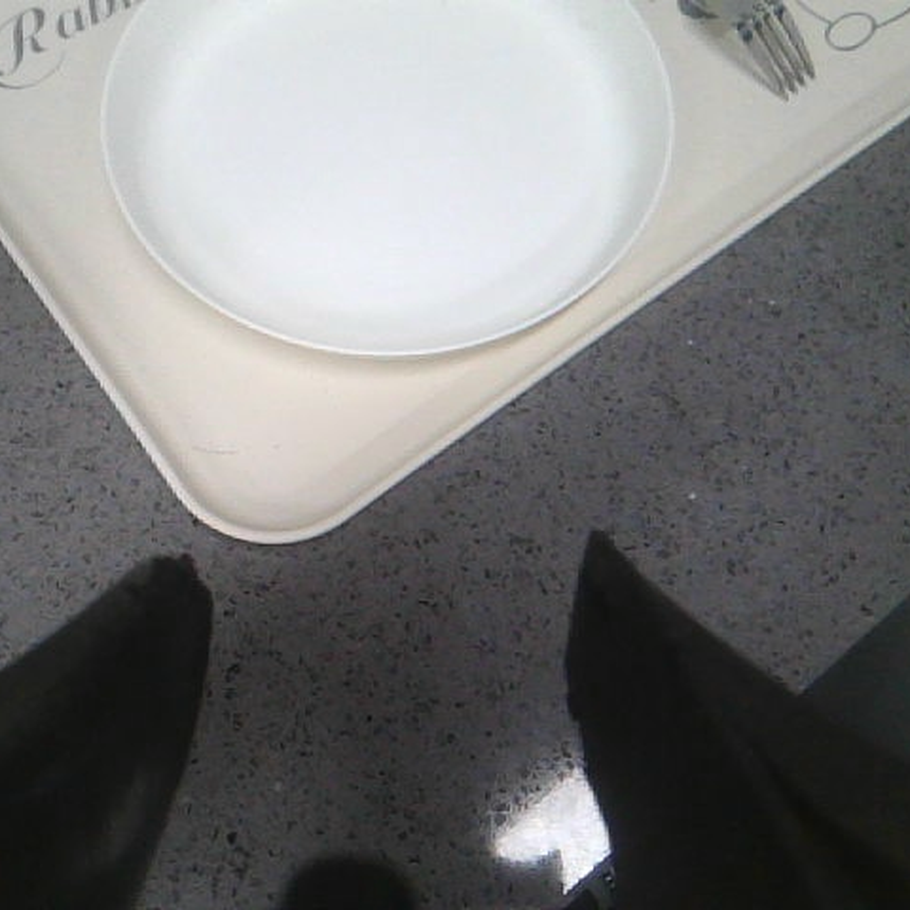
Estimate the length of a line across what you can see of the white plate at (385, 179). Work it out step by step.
Actual size: about 17.6 cm
Edge pixels: (110, 178), (662, 178)
Size in the image = 662 - 110 = 552 px
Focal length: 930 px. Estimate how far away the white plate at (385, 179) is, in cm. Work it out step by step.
Depth = focal length * actual size / size in the image = 930 * 17.6 / 552 = 29.7 cm
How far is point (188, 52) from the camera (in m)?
0.327
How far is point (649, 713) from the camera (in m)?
0.095
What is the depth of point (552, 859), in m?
0.237
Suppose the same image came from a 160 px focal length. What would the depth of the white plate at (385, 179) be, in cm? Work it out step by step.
Depth = focal length * actual size / size in the image = 160 * 17.6 / 552 = 5.1 cm
